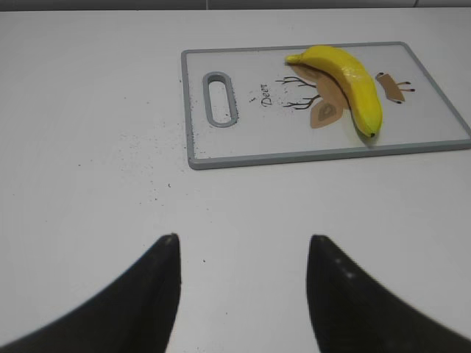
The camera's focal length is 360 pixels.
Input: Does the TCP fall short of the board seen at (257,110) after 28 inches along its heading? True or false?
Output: False
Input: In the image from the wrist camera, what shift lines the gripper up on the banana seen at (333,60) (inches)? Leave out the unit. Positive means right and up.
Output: 4.9, 1.4
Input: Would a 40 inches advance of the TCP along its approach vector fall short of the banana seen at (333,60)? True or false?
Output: False
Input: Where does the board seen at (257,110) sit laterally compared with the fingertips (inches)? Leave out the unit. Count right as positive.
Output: 0.9
